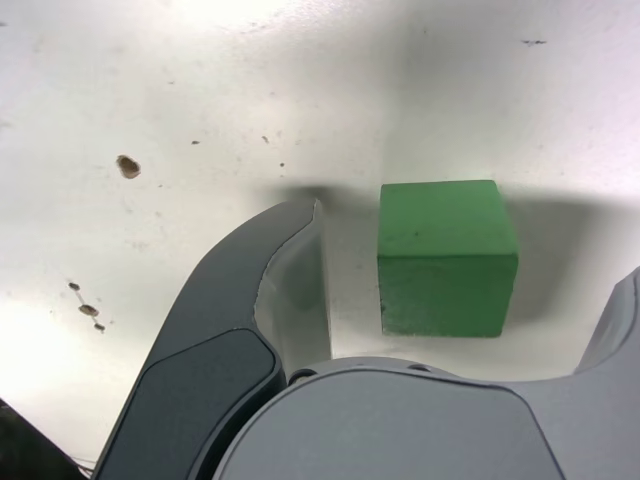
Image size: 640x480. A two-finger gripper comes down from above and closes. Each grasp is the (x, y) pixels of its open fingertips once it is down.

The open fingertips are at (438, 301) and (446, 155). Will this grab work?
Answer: Yes

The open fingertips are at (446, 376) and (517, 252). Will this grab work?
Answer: No

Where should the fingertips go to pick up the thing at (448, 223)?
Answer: [[351, 241], [527, 237]]

